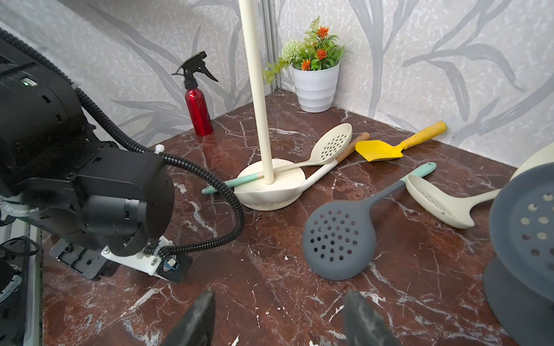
Input: Distance of the spot at pixel (84, 18) from the lens? I need it in inches. Answer in JSON.
Output: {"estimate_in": 20.5}
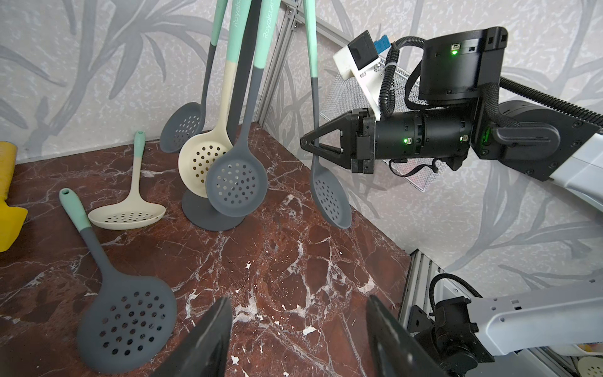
Input: Distance of the spot at pixel (145, 149) from the lens? I need it in inches. Answer in JSON.
Output: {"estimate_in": 20.1}
